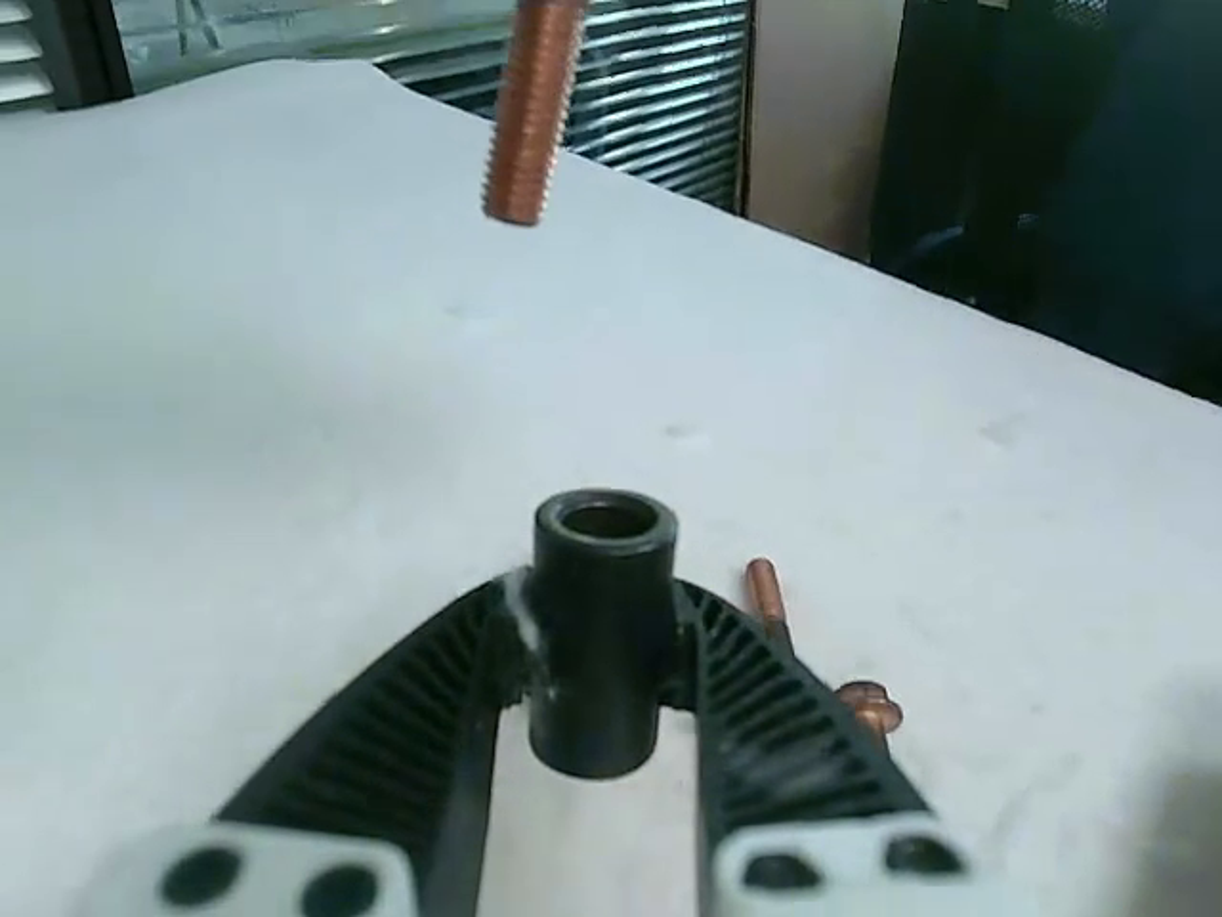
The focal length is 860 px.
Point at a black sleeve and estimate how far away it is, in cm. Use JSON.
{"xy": [606, 554], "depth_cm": 11.1}
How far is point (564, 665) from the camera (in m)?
0.118
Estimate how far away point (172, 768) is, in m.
0.215
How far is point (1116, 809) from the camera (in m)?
0.232
